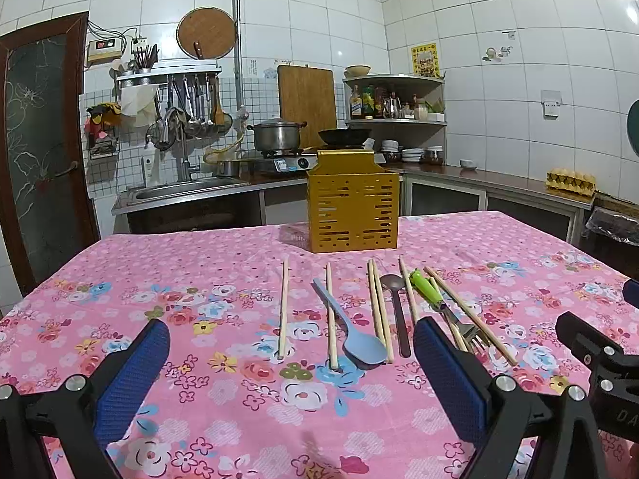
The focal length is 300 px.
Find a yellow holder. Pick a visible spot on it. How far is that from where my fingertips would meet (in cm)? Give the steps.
Where the fingertips would meet: at (289, 316), depth ≈ 13.1 cm
Yellow holder: at (352, 195), depth ≈ 46.7 cm
Ahead = object depth - fingertip depth = 46.7 - 13.1 = 33.6 cm
Right of the fingertips ≈ 10.1 cm
Down from the fingertips ≈ -10.4 cm
Straight-line distance = sqrt(ahead^2 + right^2 + down^2) = sqrt(33.6^2 + 10.1^2 + (-10.4)^2) = 36.6 cm
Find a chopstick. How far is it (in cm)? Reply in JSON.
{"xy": [477, 321], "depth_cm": 26.2}
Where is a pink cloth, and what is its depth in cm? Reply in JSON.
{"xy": [248, 453], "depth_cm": 15.6}
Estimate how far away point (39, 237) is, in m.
1.271
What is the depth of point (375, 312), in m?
0.309
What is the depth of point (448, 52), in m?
1.591
